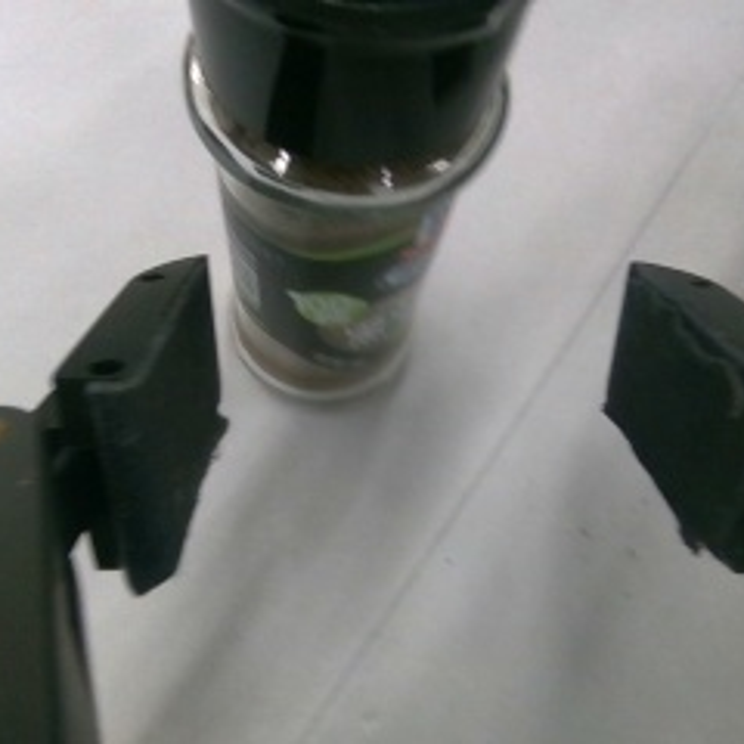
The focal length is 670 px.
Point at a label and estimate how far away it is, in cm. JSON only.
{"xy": [327, 299], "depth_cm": 10.5}
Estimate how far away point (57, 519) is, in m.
0.06
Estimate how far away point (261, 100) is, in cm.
7.3
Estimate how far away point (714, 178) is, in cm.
18.8
